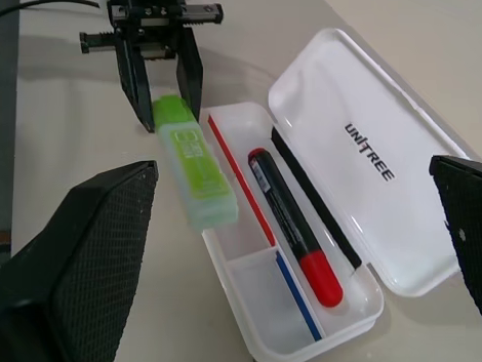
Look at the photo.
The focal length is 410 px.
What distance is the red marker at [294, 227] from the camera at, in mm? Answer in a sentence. Seen from the camera, the red marker at [294, 227] lies at a depth of 279 mm.
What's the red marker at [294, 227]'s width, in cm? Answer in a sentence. In reality, the red marker at [294, 227] is 1.8 cm wide.
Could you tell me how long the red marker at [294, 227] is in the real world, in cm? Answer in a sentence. The longest side of the red marker at [294, 227] is approximately 12.9 cm.
